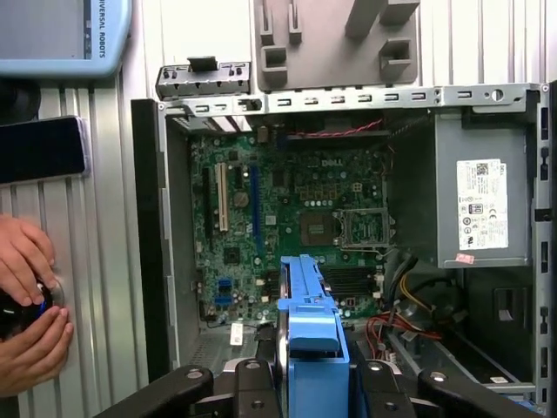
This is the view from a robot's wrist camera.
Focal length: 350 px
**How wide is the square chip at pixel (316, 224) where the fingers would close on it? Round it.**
I'd put it at 4 centimeters.

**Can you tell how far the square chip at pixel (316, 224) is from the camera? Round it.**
Somewhere near 45 centimeters.

